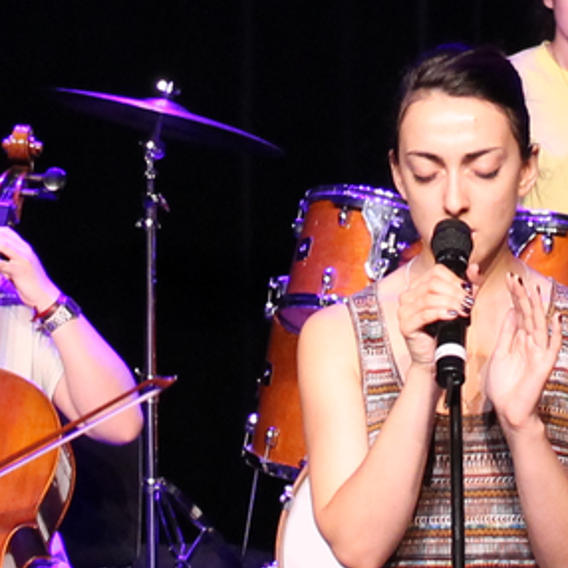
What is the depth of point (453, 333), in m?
2.658
